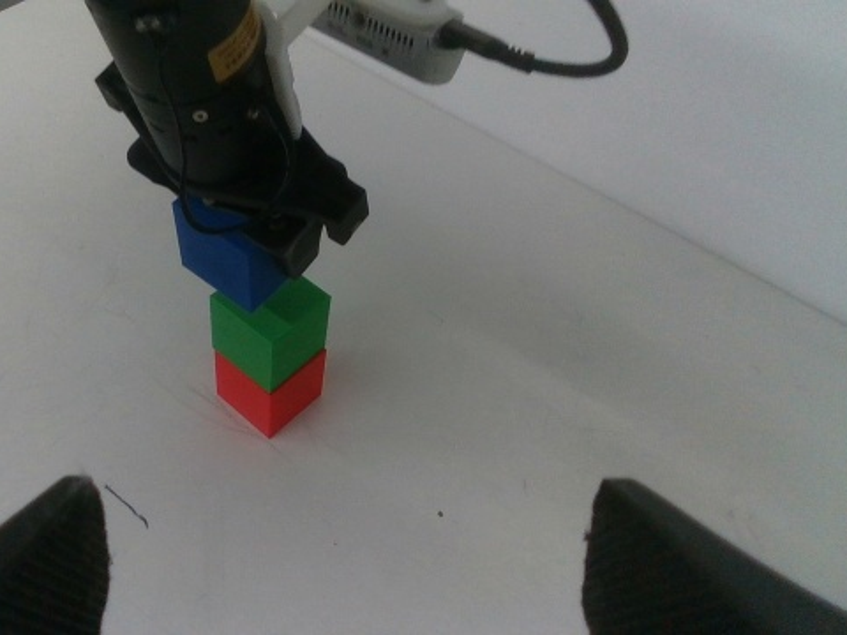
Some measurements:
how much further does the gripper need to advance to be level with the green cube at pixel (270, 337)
12.0in

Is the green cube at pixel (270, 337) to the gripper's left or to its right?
left

